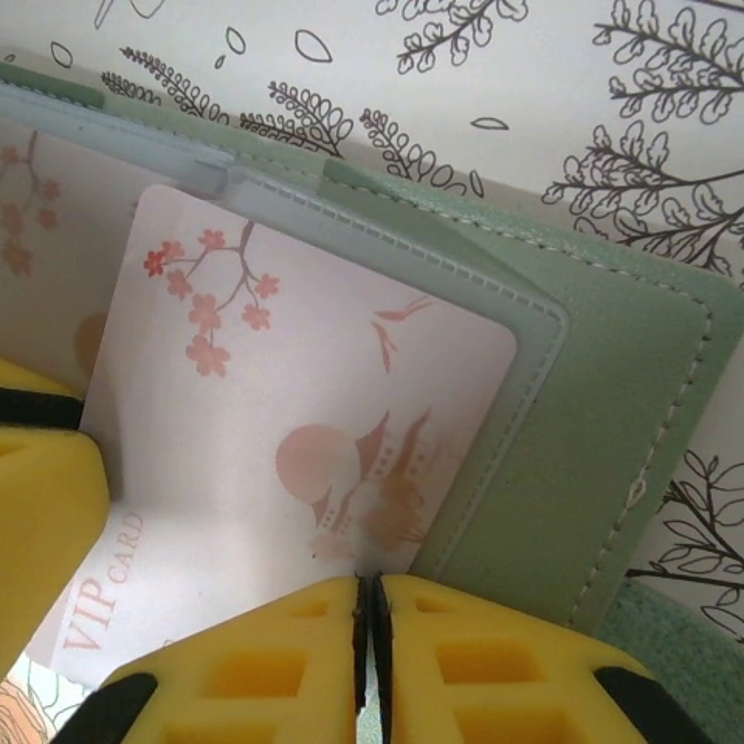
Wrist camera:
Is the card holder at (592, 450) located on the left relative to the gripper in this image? Nope.
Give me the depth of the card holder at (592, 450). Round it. Approximately 3 in.
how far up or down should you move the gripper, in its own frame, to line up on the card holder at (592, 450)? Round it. Up 1 in.
